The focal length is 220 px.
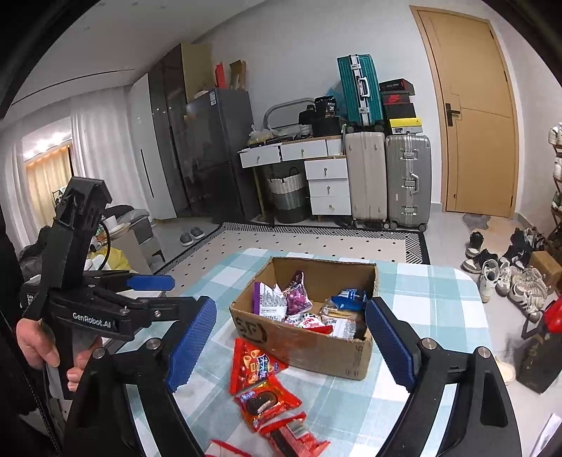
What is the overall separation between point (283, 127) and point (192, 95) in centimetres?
129.8

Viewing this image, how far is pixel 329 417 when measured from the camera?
0.23 m

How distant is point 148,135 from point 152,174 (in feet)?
2.29

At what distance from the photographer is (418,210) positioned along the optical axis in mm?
1652

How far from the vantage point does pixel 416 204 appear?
164.0 centimetres

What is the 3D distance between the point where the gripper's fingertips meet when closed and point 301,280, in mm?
304

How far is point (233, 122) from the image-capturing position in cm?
199.8

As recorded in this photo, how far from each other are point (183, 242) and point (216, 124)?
4.527 feet

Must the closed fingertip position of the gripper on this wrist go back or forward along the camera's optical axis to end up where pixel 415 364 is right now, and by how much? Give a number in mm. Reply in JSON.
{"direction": "back", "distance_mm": 67}

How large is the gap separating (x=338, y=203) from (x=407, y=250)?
803 mm

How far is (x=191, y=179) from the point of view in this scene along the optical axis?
2628 millimetres

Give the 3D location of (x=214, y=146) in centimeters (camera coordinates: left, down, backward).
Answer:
(84.1, -104.6, -211.8)

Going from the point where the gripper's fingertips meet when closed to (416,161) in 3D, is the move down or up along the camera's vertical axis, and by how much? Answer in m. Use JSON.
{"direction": "up", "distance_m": 0.700}

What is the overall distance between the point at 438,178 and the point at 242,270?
7.210ft

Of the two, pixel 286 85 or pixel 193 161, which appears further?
pixel 193 161

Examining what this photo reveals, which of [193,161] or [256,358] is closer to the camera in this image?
[256,358]

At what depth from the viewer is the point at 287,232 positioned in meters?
2.13

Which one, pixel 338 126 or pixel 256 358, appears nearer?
pixel 256 358

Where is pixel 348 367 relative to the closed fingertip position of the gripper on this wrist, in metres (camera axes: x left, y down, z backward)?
(-0.083, 0.147, -0.138)

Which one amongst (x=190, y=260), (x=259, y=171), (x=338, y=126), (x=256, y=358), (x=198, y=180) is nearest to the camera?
(x=256, y=358)

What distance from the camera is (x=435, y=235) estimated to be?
64.77 inches

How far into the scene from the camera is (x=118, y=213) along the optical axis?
170.4 centimetres

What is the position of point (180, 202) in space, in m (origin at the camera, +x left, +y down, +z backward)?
(1.723, -0.611, -3.025)

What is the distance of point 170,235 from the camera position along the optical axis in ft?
8.75

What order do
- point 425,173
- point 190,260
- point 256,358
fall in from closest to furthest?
1. point 256,358
2. point 425,173
3. point 190,260

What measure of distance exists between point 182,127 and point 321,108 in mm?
1863

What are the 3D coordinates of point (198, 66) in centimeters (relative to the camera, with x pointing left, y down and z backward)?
(121.2, -228.9, -193.2)
